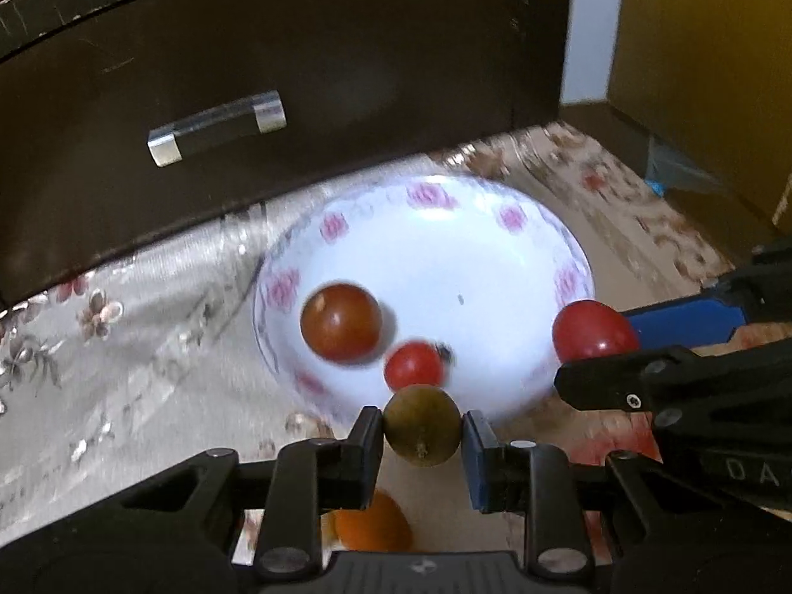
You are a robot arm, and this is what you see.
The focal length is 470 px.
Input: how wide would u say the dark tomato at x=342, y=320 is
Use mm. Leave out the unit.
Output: 39
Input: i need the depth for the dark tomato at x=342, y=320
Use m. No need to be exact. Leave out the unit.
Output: 0.22
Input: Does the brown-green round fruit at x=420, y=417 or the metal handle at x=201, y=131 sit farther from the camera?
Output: metal handle
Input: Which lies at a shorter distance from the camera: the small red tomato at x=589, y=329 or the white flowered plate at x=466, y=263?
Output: small red tomato
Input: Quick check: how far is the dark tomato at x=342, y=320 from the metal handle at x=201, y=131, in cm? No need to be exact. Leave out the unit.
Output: 15
